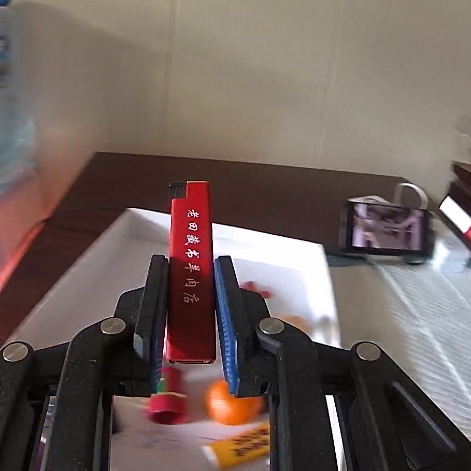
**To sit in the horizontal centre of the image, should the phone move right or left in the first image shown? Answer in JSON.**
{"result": "left"}

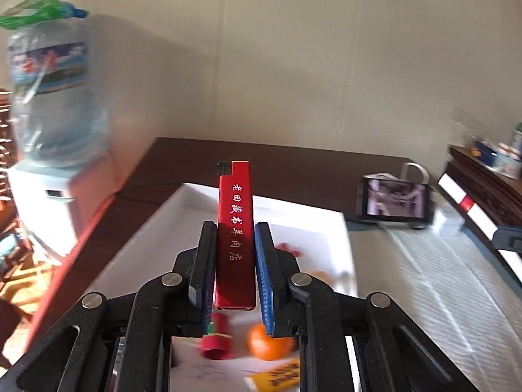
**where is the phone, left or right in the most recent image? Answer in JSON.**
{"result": "right"}

